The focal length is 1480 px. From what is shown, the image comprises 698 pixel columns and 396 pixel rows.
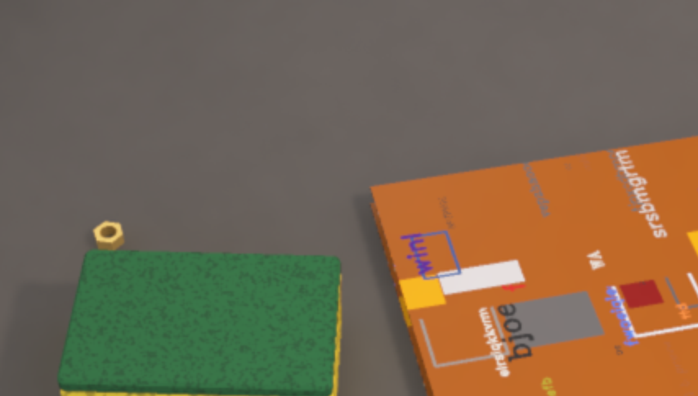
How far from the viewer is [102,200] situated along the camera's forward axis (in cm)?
56.7

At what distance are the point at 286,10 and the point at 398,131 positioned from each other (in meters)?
0.090

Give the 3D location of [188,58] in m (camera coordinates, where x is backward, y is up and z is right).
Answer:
(-0.624, 0.059, -0.067)

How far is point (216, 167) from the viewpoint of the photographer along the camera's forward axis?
57.9cm

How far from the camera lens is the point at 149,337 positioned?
0.477 meters

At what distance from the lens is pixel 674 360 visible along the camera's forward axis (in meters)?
0.499

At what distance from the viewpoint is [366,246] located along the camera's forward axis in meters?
0.550

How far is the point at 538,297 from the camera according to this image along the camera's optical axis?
0.519 metres

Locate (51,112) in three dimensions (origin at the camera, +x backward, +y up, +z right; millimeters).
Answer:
(-601, 35, -120)

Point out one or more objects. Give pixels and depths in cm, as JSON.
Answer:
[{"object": "book", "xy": [685, 306], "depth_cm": 51.5}, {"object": "sponge", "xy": [203, 349], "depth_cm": 47.4}]

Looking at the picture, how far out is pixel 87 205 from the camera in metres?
0.565

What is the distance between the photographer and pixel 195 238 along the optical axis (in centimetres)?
55.3
